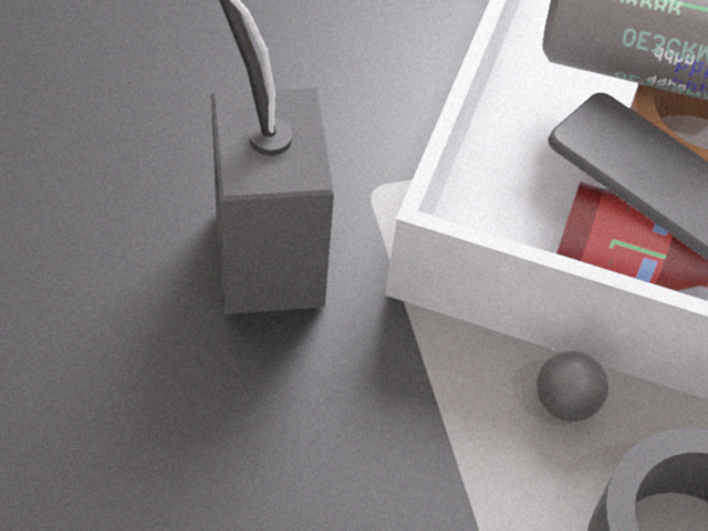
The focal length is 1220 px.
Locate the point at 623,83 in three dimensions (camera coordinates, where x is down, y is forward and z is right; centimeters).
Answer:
(-12.8, 85.9, 18.9)

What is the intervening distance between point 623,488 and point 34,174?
0.415 metres

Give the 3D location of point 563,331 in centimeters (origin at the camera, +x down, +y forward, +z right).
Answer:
(3.8, 70.9, 12.1)

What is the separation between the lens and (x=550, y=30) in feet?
2.473

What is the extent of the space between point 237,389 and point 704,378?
10.48 inches

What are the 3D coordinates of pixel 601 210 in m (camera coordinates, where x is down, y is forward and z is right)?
(-0.032, 0.725, 0.146)

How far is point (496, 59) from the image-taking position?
86.0cm

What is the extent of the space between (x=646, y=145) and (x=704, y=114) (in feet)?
0.395

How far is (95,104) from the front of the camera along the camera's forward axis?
820mm

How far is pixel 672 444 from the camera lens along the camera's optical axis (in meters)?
0.639

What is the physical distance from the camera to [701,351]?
0.680 metres

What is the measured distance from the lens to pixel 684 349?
2.244ft

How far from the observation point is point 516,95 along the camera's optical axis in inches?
33.27

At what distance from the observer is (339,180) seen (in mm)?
794

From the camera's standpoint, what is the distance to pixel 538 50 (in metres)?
0.873

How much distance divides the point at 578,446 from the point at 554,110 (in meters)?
0.257

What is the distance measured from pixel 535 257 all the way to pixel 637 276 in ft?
0.298
